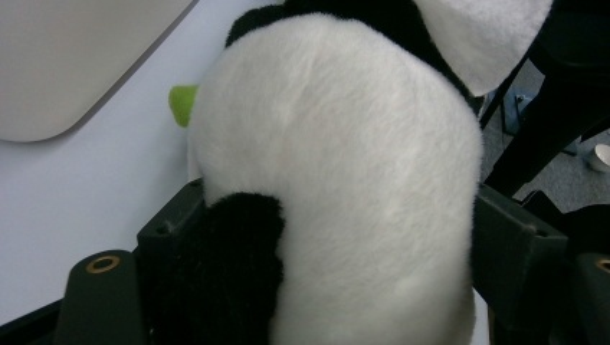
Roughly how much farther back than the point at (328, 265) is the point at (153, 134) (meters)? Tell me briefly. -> About 0.159 meters further away.
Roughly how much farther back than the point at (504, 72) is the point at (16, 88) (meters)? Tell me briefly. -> About 0.080 meters further away.
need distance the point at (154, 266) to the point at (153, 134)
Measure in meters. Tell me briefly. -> It's about 0.178 meters.
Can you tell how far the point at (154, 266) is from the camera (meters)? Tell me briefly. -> Approximately 0.067 meters.
